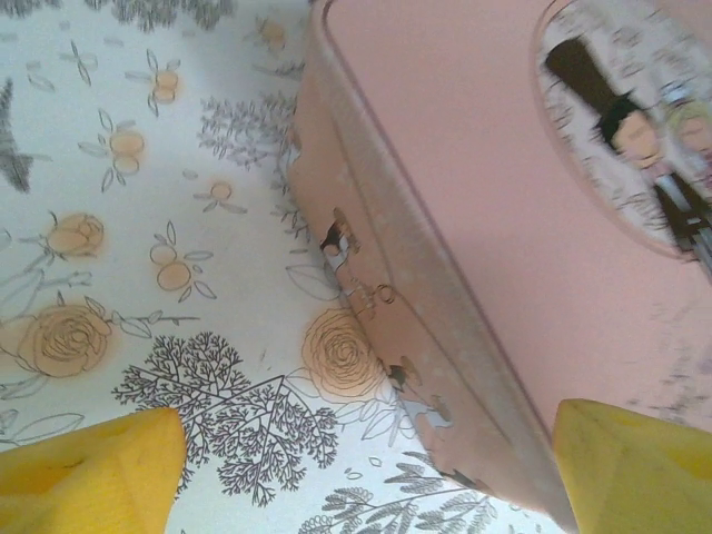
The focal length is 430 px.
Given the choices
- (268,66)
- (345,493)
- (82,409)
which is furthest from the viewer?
(268,66)

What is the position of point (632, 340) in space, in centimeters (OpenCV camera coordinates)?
(8.2, 2.2, 12.9)

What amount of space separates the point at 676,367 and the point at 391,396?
10.5cm

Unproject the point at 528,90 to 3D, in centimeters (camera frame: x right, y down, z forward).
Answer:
(5.7, -5.9, 14.4)

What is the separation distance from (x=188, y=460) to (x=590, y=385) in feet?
0.452

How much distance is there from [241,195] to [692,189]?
0.586 ft

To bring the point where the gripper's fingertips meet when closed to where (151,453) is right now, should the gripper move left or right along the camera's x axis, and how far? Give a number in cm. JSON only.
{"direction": "left", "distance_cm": 4.2}

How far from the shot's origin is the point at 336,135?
0.139m

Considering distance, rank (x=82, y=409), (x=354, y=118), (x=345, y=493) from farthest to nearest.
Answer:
(x=345, y=493), (x=82, y=409), (x=354, y=118)

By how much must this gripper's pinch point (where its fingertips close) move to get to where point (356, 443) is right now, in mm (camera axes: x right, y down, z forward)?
(-3, 38, 85)

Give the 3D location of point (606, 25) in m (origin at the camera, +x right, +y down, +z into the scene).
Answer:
(0.097, -0.095, 0.169)

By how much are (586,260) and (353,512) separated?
0.422 ft

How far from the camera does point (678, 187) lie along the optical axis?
0.511 feet

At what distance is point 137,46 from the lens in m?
0.196

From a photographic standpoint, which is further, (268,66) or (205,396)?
(268,66)

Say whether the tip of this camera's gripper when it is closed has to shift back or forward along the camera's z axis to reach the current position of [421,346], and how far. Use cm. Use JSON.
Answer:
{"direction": "forward", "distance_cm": 5.6}

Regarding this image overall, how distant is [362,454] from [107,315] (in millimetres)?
114

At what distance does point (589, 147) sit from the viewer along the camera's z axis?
14.6cm

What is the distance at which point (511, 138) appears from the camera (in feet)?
0.445

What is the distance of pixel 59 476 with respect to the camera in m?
0.073

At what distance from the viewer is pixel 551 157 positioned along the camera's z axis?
139 mm

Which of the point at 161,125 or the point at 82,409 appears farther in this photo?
the point at 161,125

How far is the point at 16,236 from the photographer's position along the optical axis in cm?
16.0

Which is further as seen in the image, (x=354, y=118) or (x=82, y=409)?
(x=82, y=409)

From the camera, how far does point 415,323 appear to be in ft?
0.482

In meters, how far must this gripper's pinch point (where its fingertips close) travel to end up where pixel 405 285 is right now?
0.057

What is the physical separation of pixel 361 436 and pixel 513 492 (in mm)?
65
